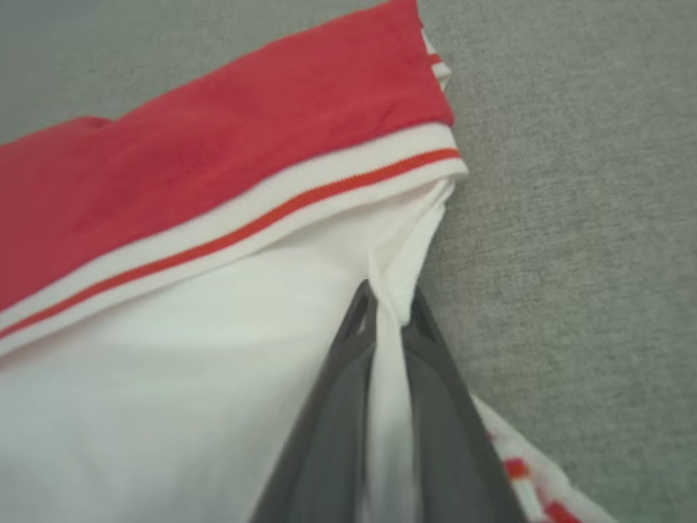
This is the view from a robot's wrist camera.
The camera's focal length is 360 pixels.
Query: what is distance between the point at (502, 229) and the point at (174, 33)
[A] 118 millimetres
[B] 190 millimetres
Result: [B]
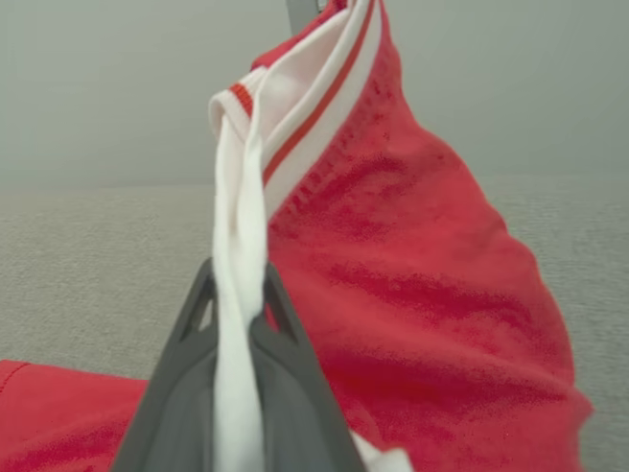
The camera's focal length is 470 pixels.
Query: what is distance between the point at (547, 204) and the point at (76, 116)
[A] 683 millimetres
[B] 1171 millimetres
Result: [A]
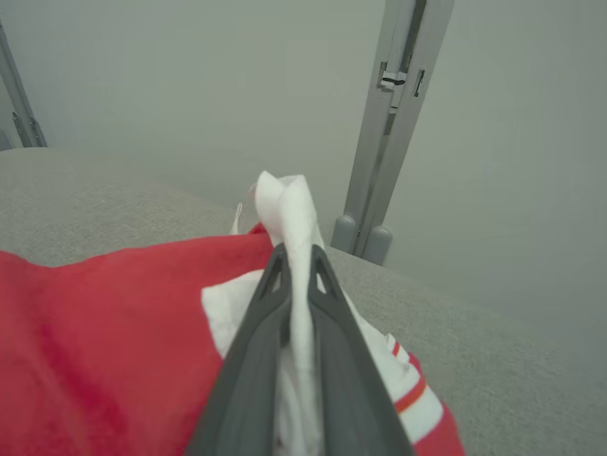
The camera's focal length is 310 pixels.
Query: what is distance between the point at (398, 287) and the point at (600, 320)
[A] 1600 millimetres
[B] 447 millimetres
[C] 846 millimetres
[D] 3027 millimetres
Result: [B]
